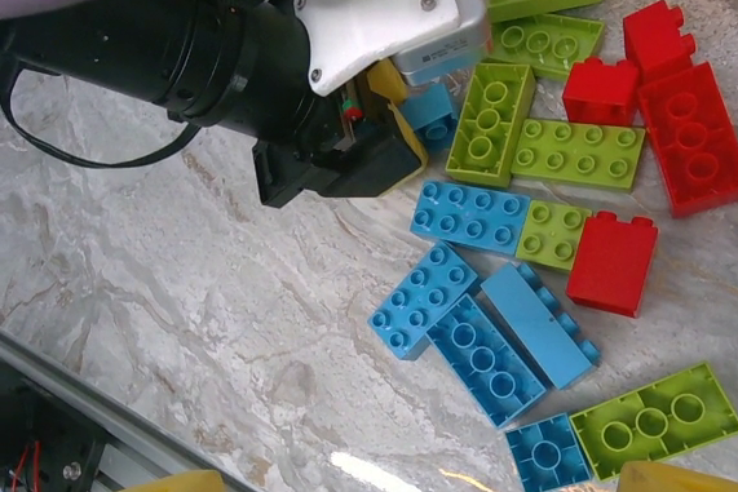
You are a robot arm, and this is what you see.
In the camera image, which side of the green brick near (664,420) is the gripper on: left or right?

left

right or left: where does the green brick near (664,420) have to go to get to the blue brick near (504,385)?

left

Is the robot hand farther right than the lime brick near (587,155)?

no

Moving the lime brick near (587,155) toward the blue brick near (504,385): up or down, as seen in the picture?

down

